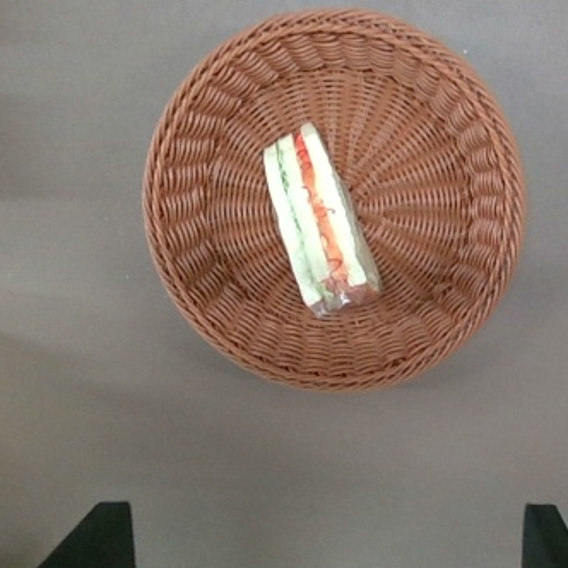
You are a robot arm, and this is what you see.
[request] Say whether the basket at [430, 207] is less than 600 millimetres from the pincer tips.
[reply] yep
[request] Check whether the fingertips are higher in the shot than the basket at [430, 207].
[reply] nope
